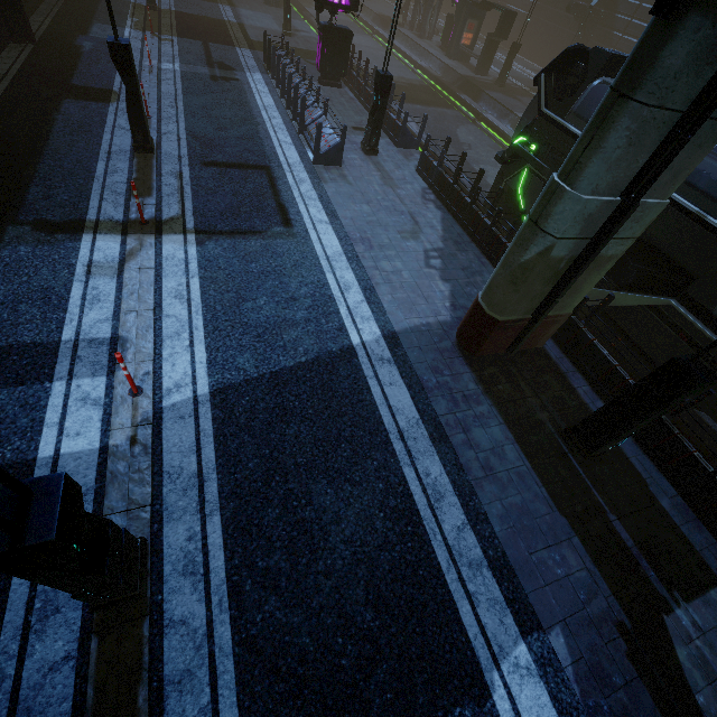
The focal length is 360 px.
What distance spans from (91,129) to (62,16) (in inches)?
474

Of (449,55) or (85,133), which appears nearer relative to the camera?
(85,133)

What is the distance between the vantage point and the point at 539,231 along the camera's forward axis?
5668 millimetres

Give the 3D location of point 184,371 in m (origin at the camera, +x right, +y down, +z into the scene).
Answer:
(-3.01, 0.22, 6.19)

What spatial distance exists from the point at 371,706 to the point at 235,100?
60.1ft

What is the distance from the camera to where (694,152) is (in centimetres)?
510

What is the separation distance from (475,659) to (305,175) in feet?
40.7

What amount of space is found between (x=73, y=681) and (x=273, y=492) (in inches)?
105

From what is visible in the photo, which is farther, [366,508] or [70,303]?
[70,303]

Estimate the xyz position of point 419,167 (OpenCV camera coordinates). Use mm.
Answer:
(2270, -7101, 13328)

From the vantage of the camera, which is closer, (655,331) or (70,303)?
(70,303)

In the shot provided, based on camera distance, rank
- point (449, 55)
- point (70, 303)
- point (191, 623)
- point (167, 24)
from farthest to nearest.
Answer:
point (449, 55), point (167, 24), point (70, 303), point (191, 623)

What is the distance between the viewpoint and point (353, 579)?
15.6ft

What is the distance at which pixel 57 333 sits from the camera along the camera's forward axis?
6160 millimetres

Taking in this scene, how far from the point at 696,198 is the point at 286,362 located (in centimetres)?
866

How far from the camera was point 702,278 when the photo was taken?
7078 mm

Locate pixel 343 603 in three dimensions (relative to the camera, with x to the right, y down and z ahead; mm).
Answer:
(-193, 3118, 4566)

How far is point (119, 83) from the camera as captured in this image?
13.1 meters

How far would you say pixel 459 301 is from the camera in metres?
9.02

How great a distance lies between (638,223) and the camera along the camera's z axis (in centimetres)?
590

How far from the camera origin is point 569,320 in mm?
8375

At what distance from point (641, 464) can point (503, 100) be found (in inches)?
1018

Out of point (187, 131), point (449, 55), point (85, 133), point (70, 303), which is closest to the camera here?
point (70, 303)
